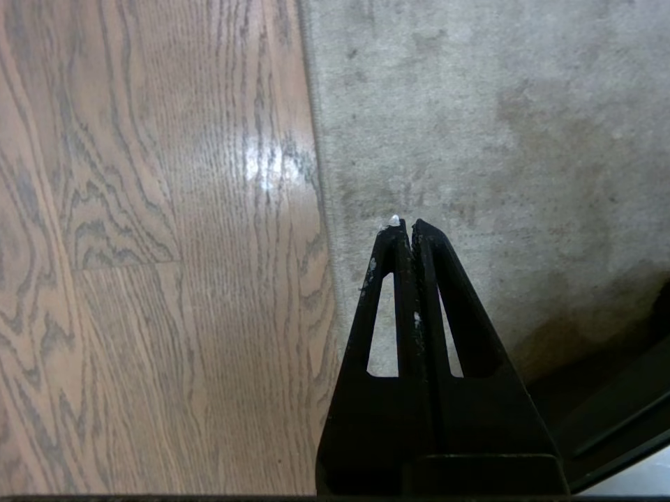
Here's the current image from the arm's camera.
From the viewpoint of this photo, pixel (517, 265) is 47.6 centimetres away.
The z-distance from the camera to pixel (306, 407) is 54.1 centimetres.
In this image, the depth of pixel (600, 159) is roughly 44.5 centimetres.
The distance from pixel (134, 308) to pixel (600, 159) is 52.0 centimetres.
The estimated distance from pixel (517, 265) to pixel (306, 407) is 28.9 centimetres.
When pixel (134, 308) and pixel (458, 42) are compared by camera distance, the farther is pixel (134, 308).
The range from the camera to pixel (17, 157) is 50.4 centimetres.
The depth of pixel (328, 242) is 48.9 centimetres.
